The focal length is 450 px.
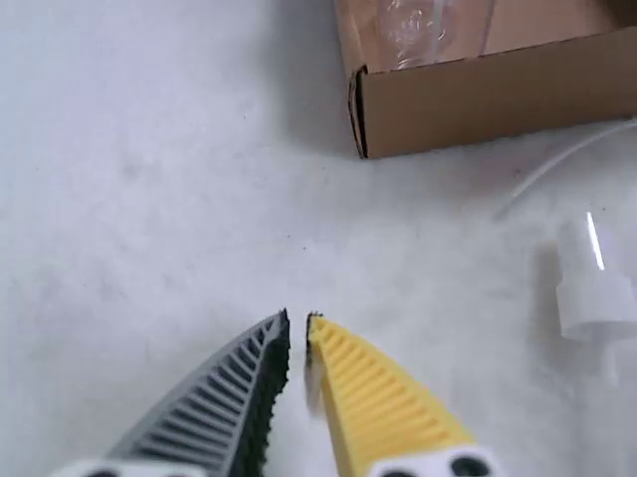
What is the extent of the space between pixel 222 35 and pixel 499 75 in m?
0.15

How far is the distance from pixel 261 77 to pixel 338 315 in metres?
0.13

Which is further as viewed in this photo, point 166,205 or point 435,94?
point 166,205

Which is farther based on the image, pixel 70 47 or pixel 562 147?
pixel 70 47

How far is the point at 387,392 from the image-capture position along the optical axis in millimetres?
98

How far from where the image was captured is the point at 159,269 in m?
0.18

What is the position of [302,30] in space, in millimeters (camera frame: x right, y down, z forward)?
(-9, -109, 234)

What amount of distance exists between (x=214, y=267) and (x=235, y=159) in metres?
0.05

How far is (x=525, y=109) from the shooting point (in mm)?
174

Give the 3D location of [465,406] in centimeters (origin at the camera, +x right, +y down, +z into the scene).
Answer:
(4.8, 5.5, 15.0)

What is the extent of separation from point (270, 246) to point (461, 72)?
0.315ft

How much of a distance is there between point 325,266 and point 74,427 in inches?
4.25

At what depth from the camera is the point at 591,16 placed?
217mm

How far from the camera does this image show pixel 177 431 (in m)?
0.09

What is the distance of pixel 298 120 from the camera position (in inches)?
8.22

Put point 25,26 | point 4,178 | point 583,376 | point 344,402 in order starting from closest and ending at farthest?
point 344,402, point 583,376, point 4,178, point 25,26

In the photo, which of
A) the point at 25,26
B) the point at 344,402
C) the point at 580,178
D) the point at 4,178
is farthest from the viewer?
the point at 25,26

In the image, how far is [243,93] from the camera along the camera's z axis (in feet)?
0.72

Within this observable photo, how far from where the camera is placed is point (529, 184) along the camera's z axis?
181mm

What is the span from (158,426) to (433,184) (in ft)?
0.46

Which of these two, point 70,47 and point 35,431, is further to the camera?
point 70,47

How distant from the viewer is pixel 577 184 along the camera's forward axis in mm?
179

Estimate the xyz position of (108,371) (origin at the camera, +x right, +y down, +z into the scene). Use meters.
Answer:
(-0.079, 0.049, 0.169)
